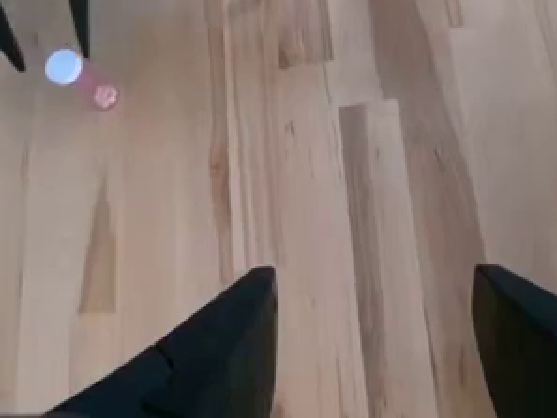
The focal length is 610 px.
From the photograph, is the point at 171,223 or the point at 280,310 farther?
the point at 171,223

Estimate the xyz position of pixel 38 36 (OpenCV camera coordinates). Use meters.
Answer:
(-0.211, -0.153, 0.546)

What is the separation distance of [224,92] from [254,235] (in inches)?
4.67

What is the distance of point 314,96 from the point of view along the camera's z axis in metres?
0.456

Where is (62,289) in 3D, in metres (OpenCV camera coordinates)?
(-0.163, 0.061, 0.479)

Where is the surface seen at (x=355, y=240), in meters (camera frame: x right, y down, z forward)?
(0.054, 0.022, 0.421)

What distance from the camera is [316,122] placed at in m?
0.451

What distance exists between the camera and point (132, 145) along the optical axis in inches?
19.35

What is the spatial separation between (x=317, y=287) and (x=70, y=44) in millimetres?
308

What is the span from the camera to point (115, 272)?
0.470 metres

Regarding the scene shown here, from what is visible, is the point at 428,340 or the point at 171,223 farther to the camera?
the point at 171,223

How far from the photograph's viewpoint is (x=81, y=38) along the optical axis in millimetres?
448

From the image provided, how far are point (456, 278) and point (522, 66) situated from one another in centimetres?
15.8

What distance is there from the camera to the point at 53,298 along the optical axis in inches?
18.89

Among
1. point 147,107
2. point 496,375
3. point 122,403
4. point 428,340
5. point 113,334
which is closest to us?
point 122,403

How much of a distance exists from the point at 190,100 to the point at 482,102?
22.5 centimetres

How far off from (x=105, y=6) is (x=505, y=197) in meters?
0.372

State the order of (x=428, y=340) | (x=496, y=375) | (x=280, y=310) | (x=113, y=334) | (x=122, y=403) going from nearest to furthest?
(x=122, y=403) → (x=496, y=375) → (x=428, y=340) → (x=280, y=310) → (x=113, y=334)

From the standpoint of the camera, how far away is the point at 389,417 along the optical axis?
0.389m

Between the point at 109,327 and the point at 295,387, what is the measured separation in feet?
0.485

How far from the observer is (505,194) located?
398 millimetres

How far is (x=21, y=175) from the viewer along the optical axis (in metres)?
0.515

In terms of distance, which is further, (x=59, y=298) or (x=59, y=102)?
(x=59, y=102)
